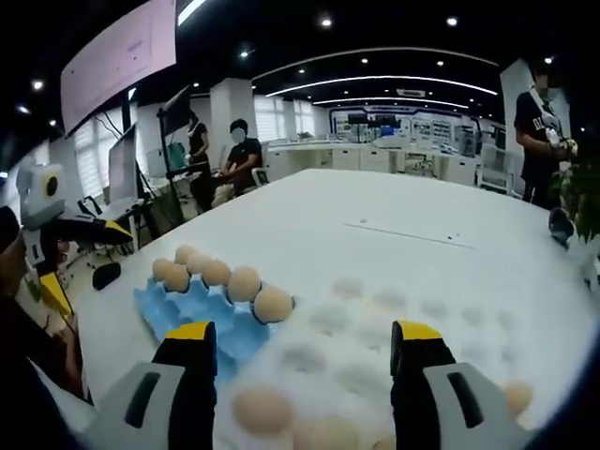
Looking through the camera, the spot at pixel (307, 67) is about 340.1 cm away.
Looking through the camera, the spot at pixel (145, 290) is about 23.9 cm away.
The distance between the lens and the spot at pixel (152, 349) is 16.6 cm.
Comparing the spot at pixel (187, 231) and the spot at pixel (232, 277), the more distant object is the spot at pixel (187, 231).
